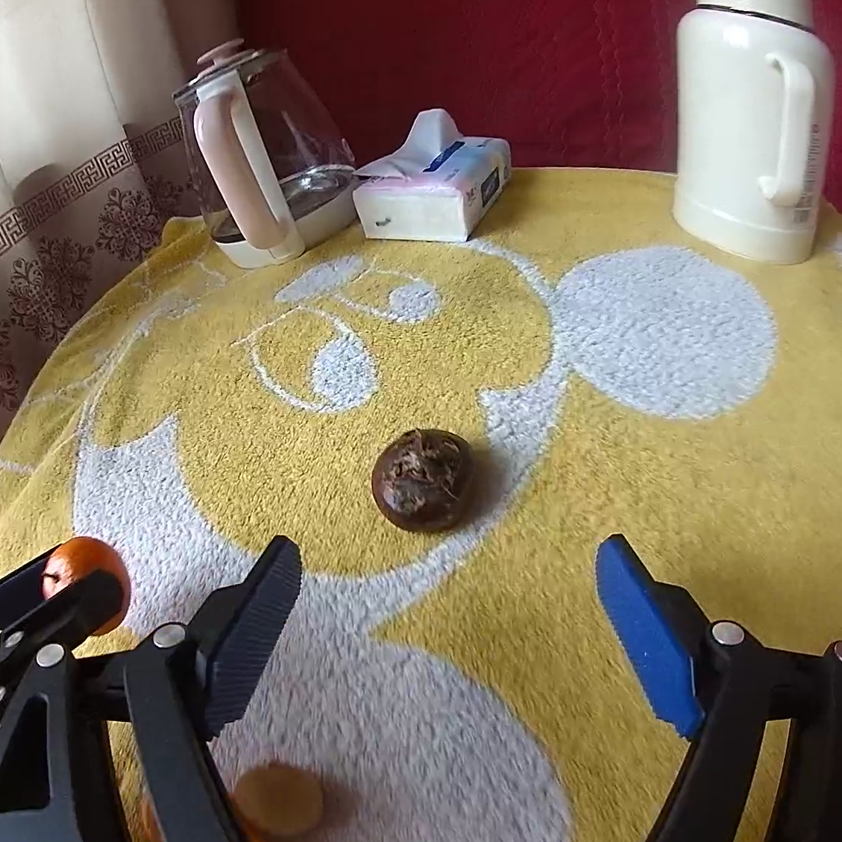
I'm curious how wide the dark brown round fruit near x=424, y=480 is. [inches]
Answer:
1.5in
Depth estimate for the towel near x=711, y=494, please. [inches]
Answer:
6.2in
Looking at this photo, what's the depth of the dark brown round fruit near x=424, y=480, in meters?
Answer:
0.165m
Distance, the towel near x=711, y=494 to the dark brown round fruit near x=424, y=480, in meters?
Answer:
0.114m
